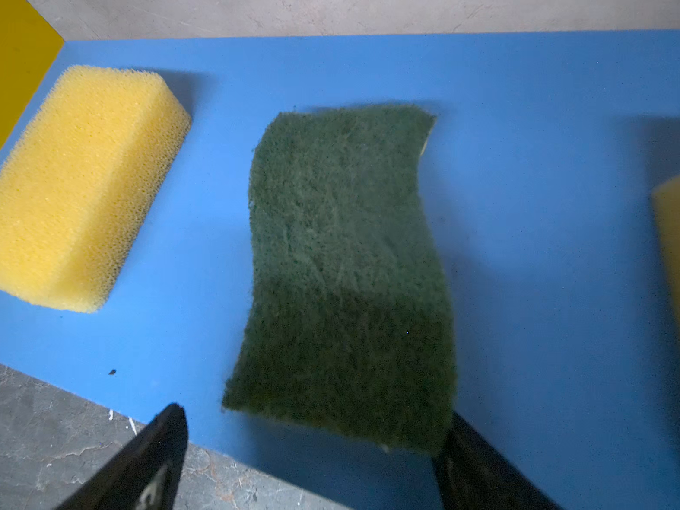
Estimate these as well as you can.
Which side edge of the image does the yellow sponge at (68,188) manage to be nearer to than the dark-green wavy sponge at (342,270), right or left?
A) right B) left
B
If I tell you to grab whichever is farther right in the image, which do you take, the yellow sponge at (68,188) or the dark-green wavy sponge at (342,270)?
A) the dark-green wavy sponge B) the yellow sponge
A
